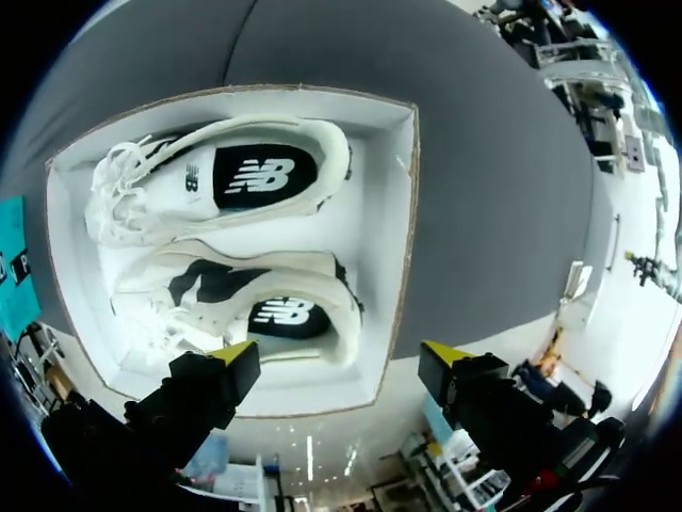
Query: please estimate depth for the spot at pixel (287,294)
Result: 161 millimetres or so.
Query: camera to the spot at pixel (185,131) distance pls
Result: It's about 139 millimetres away.
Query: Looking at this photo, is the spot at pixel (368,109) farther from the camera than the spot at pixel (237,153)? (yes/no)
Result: No
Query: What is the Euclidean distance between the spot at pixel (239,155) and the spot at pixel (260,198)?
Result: Looks like 45 millimetres.
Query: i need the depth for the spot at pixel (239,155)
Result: Estimated at 162 millimetres.
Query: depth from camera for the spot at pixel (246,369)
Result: It's roughly 84 millimetres from the lens.
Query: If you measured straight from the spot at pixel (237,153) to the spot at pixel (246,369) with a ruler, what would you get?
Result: About 167 millimetres, straight-line.
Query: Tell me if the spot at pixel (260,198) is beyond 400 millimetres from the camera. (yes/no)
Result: No
